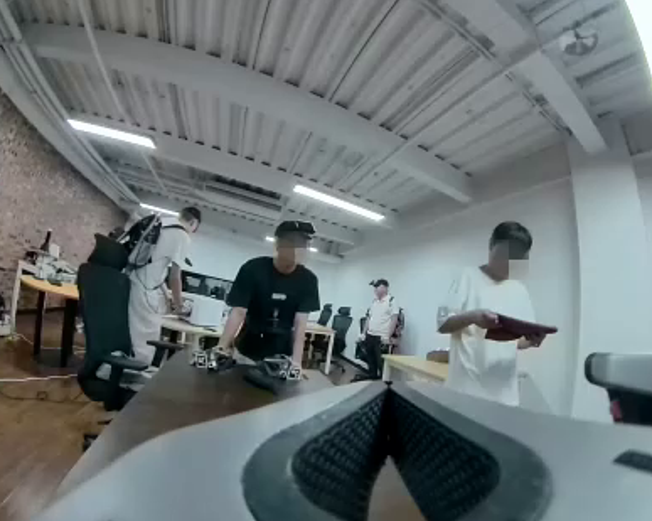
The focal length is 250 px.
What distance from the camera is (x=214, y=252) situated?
554.7 cm

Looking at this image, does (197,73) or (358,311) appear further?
(358,311)

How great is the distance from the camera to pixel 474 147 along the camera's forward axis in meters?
2.26

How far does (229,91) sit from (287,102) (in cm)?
50.4

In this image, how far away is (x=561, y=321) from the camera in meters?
1.55

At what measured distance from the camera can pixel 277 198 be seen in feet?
15.65

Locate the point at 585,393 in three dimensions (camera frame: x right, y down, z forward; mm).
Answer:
(1806, 1023, 1118)

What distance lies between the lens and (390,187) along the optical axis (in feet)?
11.72

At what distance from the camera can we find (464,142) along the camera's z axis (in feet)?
7.35

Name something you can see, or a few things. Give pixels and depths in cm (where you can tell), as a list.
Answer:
- dark red tablet [518, 324]
- long dark desk [204, 392]: 86.8 cm

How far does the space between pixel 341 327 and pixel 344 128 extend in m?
3.51

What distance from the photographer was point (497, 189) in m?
2.39

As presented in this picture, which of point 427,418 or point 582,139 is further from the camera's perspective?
point 582,139

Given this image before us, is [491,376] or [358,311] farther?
[358,311]

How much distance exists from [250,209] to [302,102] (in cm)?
284.9

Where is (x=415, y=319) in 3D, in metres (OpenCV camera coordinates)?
(1.246, 0.857, 3.408)

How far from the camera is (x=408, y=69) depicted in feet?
5.44

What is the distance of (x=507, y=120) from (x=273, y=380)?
2692 millimetres
